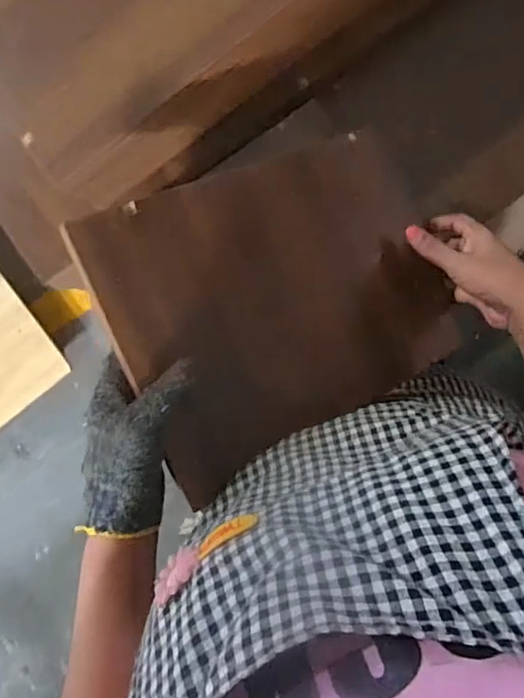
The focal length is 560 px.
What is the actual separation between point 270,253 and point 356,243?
0.309 feet

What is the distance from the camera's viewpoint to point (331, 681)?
0.238 m

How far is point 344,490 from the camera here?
329 mm

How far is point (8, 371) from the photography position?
4.624ft

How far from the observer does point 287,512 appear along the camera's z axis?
1.077 feet

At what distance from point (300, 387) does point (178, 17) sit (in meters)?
0.344

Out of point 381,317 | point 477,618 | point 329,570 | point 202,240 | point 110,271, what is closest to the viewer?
point 477,618

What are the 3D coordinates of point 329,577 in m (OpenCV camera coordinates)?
(0.032, 0.108, 0.262)

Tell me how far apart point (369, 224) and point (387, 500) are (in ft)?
1.038

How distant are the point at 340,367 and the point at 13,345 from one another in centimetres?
109.5

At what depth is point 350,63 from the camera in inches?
25.07

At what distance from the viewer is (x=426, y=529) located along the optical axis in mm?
273

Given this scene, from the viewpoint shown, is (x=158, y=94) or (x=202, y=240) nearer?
(x=202, y=240)

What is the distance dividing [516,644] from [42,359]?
4.438ft

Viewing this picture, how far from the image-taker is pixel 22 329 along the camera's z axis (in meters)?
1.359

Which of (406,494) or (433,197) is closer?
(406,494)

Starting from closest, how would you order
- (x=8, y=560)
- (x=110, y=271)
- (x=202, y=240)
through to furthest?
(x=110, y=271)
(x=202, y=240)
(x=8, y=560)

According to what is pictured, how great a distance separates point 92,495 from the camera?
400 millimetres

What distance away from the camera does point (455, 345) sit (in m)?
0.583

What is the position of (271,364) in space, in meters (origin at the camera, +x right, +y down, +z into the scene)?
(0.009, 0.014, 0.497)

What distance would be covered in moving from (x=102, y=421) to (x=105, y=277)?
105 millimetres

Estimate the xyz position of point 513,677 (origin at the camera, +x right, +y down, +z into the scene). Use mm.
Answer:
(93, 122, 205)

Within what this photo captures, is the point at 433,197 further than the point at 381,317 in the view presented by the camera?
Yes
